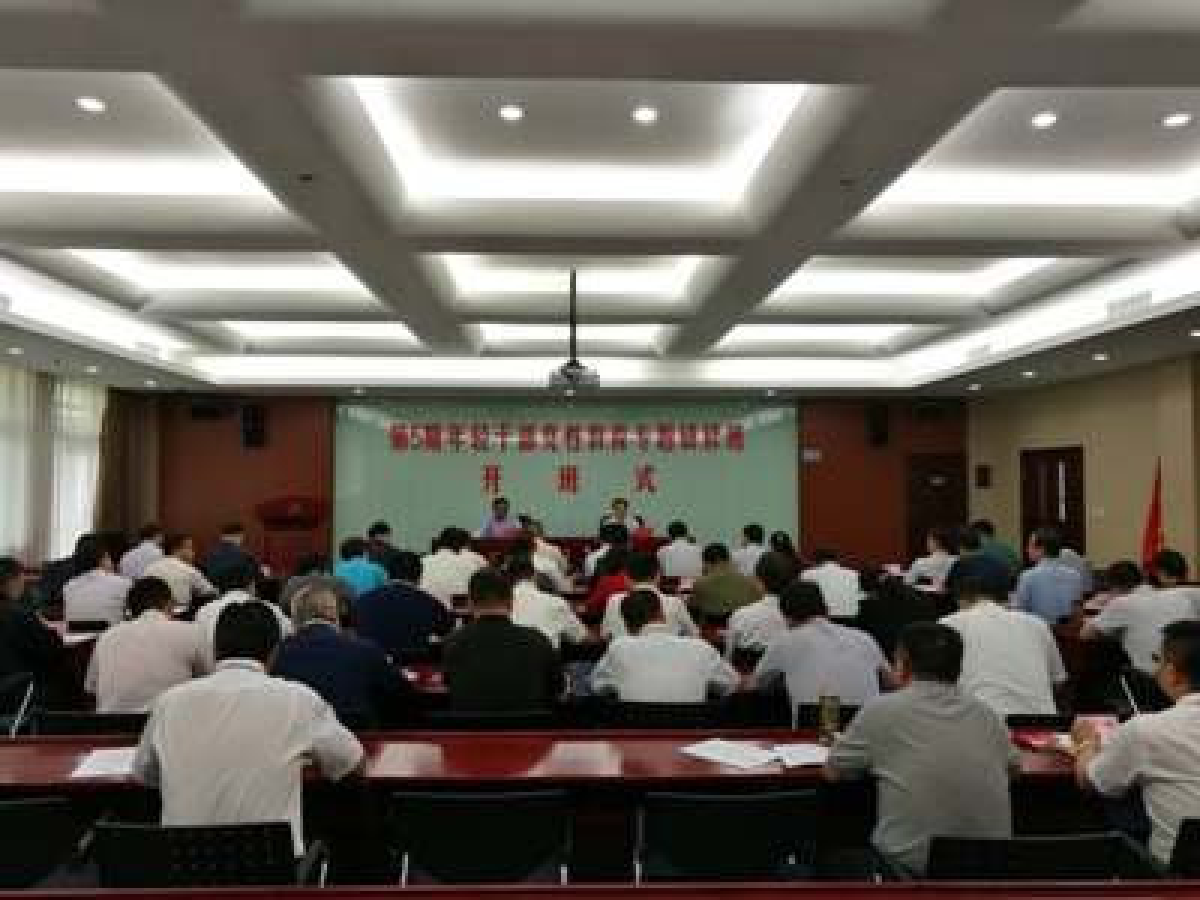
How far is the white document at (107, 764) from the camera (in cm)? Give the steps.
Endpoints: (70, 774), (132, 770)
Real size ~ 20.3 cm
Size in pixels = sqrt((132 - 70)**2 + (774 - 770)**2) = 62 px
Focal length ~ 940 px
Depth = focal length * real size / size in pixels = 940 * 20.3 / 62 = 307.8 cm
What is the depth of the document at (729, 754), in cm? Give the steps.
Endpoints: (680, 750), (778, 759)
Real size ~ 31.5 cm
Size in pixels = sqrt((778 - 680)**2 + (759 - 750)**2) = 98 px
Depth = focal length * real size / size in pixels = 940 * 31.5 / 98 = 302.1 cm
